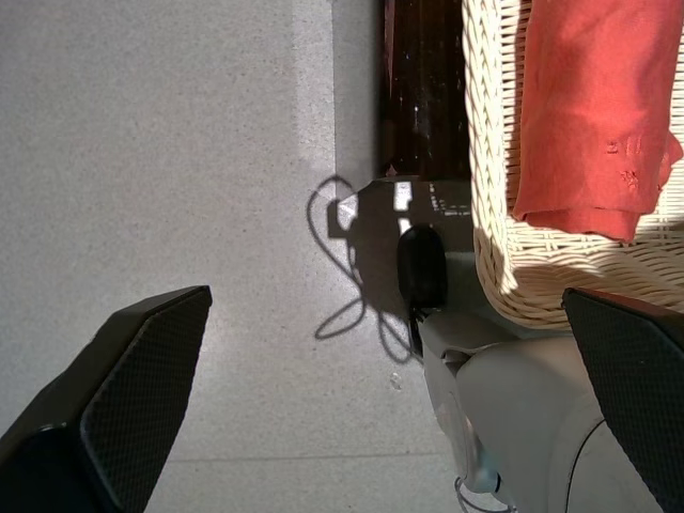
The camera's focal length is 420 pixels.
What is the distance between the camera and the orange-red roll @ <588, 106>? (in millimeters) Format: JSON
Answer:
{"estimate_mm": 217}
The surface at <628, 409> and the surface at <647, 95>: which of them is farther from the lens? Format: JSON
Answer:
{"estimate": "surface at <647, 95>"}
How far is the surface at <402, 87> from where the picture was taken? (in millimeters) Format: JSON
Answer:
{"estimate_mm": 242}
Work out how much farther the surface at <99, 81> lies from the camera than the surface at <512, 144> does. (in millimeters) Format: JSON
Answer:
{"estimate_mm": 366}
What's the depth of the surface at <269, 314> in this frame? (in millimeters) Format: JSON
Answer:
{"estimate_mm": 613}
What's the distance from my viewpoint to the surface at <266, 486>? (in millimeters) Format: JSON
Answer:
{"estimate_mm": 628}
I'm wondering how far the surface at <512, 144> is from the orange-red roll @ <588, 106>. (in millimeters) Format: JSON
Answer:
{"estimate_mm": 44}
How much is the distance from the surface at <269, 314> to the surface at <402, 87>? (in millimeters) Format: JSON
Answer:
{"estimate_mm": 434}
